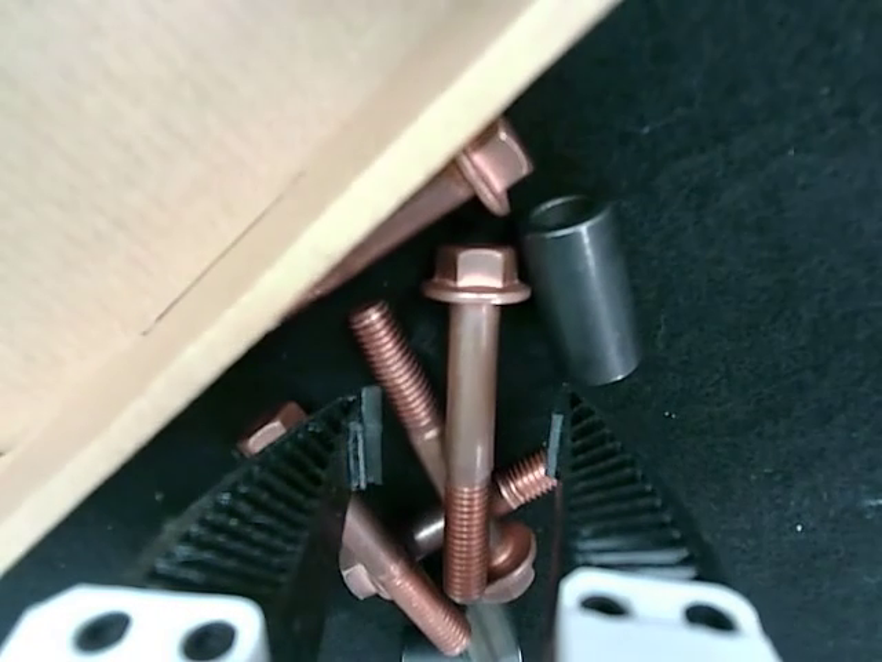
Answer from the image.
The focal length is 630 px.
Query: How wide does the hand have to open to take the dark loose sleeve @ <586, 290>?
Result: Approximately 0.018 metres
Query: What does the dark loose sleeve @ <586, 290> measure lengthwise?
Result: Approximately 0.039 metres
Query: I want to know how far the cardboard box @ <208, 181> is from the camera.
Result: Approximately 0.116 metres
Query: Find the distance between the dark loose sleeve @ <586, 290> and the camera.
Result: Approximately 0.119 metres
